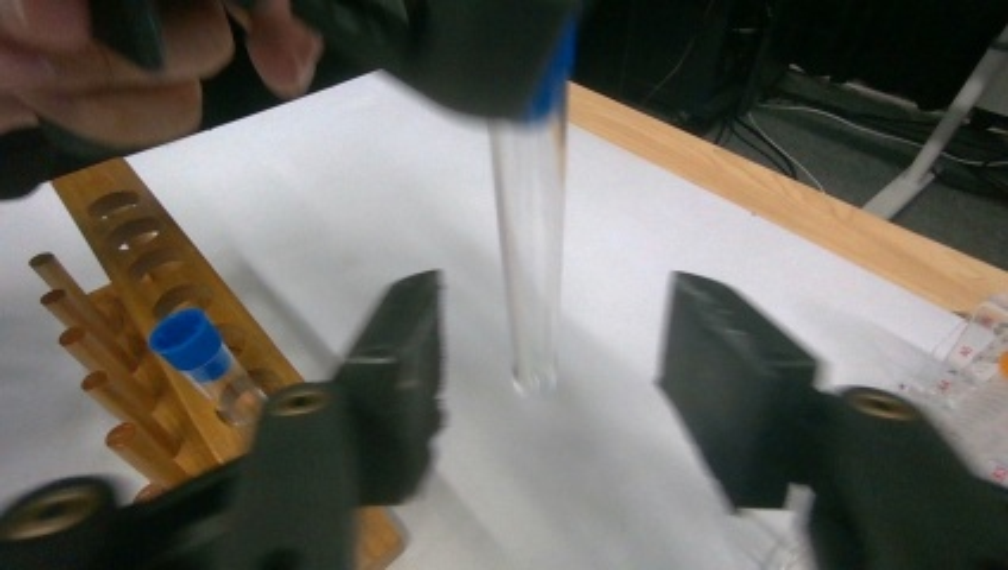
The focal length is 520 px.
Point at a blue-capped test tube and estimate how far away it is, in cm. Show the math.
Position in the image: (186, 340)
Opposite edges: (195, 384), (229, 351)
Apparent size = √((229 - 195)² + (384 - 351)²) = 47 px
True size ≈ 1.4 cm
Depth = focal length · true size / apparent size = 520 · 1.4 / 47 = 15.5 cm
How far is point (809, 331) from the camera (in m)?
0.302
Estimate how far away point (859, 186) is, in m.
1.486
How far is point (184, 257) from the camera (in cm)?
22.4
